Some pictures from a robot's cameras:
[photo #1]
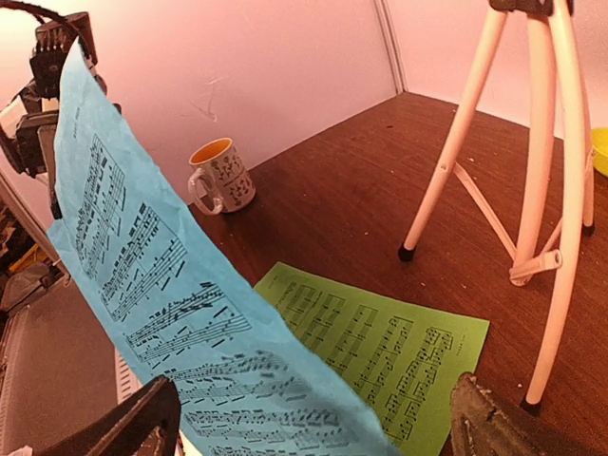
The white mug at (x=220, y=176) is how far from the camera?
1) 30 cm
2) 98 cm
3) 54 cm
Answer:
3) 54 cm
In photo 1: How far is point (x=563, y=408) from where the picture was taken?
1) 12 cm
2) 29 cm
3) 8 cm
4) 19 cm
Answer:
4) 19 cm
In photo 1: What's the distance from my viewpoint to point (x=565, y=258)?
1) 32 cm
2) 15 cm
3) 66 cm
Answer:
2) 15 cm
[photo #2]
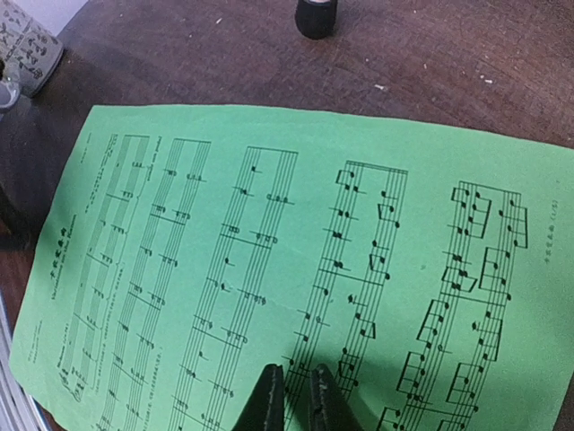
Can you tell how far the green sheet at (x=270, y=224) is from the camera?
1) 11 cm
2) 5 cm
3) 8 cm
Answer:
1) 11 cm
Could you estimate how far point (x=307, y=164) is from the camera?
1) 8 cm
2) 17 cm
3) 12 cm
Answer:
3) 12 cm
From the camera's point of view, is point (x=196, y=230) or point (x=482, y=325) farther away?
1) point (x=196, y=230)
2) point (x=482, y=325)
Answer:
1) point (x=196, y=230)
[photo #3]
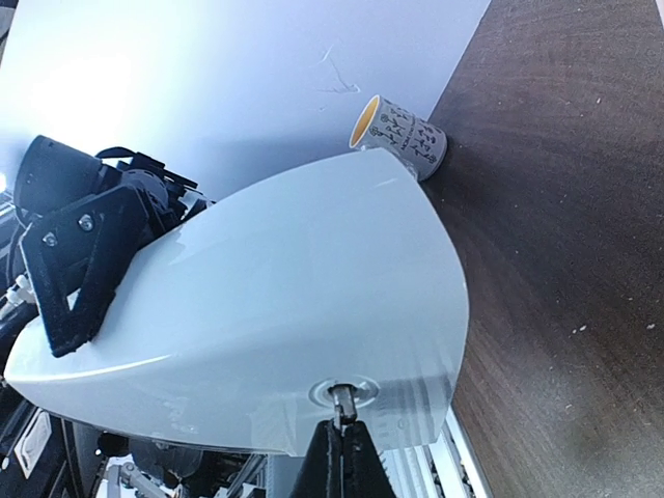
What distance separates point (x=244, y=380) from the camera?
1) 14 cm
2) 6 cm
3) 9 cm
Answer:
3) 9 cm
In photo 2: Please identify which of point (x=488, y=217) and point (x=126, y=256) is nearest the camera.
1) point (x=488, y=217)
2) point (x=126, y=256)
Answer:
1) point (x=488, y=217)
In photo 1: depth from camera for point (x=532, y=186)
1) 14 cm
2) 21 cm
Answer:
2) 21 cm
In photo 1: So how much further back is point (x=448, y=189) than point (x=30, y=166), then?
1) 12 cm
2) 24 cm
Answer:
2) 24 cm
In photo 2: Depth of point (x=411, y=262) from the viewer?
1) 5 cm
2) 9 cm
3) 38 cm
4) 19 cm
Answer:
2) 9 cm
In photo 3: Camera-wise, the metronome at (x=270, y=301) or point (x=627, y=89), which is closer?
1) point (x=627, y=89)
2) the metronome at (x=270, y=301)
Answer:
2) the metronome at (x=270, y=301)
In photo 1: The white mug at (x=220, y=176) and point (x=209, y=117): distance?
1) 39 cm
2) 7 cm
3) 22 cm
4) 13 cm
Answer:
3) 22 cm
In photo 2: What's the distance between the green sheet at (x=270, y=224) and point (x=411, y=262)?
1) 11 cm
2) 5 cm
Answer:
2) 5 cm
